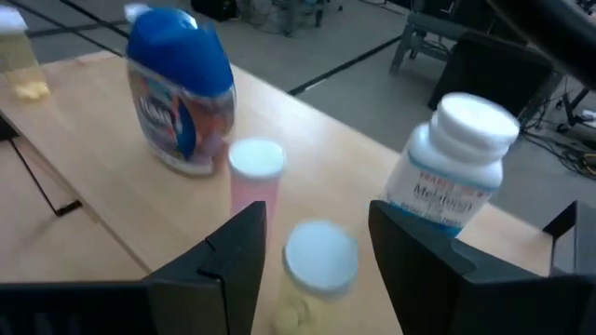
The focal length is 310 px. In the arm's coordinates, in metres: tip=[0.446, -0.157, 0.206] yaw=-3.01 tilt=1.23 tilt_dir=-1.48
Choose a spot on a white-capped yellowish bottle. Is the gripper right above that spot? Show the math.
White-capped yellowish bottle: pixel (318, 253)
Going straight down, the gripper lands at: (323, 226)
Error right in the picture: about -0.002 m
Error up in the picture: about -0.011 m
Picture right, in the arm's axes = (cos(yaw), sin(yaw)) = (cos(-3.01), sin(-3.01)) = (-0.991, -0.131)
Picture up, in the arm's axes = (-sin(yaw), cos(yaw)) = (0.131, -0.991)
Move = error right * picture right + error up * picture up = -0.002 * (-0.991, -0.131) + (-0.011) * (0.131, -0.991) = (0.001, 0.011) m
Goal = tip + move = (0.446, -0.157) + (0.001, 0.011) = (0.447, -0.146) m
Length of the move = sqrt(0.001^2 + 0.011^2) = 0.011 m
Lined up (within 0.02 m)? 0.011 < 0.02, so yes
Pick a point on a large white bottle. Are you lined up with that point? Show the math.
Large white bottle: pixel (452, 172)
Going straight down, the gripper lands at: (323, 226)
Error right in the picture: about 0.071 m
Error up in the picture: about 0.046 m
Picture right, in the arm's axes = (cos(yaw), sin(yaw)) = (cos(-3.01), sin(-3.01)) = (-0.991, -0.131)
Picture up, in the arm's axes = (-sin(yaw), cos(yaw)) = (0.131, -0.991)
Move = error right * picture right + error up * picture up = 0.071 * (-0.991, -0.131) + 0.046 * (0.131, -0.991) = (-0.064, -0.055) m
Goal = tip + move = (0.446, -0.157) + (-0.064, -0.055) = (0.382, -0.212) m
Length of the move = sqrt((-0.064)^2 + (-0.055)^2) = 0.084 m
Lined up (within 0.02 m)? 0.084 >= 0.02, so no
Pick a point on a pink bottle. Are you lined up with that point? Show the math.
Pink bottle: pixel (253, 167)
Going straight down, the gripper lands at: (323, 226)
Error right in the picture: about -0.028 m
Error up in the picture: about 0.029 m
Picture right, in the arm's axes = (cos(yaw), sin(yaw)) = (cos(-3.01), sin(-3.01)) = (-0.991, -0.131)
Picture up, in the arm's axes = (-sin(yaw), cos(yaw)) = (0.131, -0.991)
Move = error right * picture right + error up * picture up = -0.028 * (-0.991, -0.131) + 0.029 * (0.131, -0.991) = (0.032, -0.025) m
Goal = tip + move = (0.446, -0.157) + (0.032, -0.025) = (0.478, -0.182) m
Length of the move = sqrt(0.032^2 + (-0.025)^2) = 0.041 m
Lined up (within 0.02 m)? 0.041 >= 0.02, so no
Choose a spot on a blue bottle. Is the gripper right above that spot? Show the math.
Blue bottle: pixel (179, 88)
Going straight down, the gripper lands at: (323, 226)
Error right in the picture: about -0.073 m
Error up in the picture: about 0.075 m
Picture right, in the arm's axes = (cos(yaw), sin(yaw)) = (cos(-3.01), sin(-3.01)) = (-0.991, -0.131)
Picture up, in the arm's axes = (-sin(yaw), cos(yaw)) = (0.131, -0.991)
Move = error right * picture right + error up * picture up = -0.073 * (-0.991, -0.131) + 0.075 * (0.131, -0.991) = (0.082, -0.065) m
Goal = tip + move = (0.446, -0.157) + (0.082, -0.065) = (0.528, -0.222) m
Length of the move = sqrt(0.082^2 + (-0.065)^2) = 0.105 m
Lined up (within 0.02 m)? 0.105 >= 0.02, so no
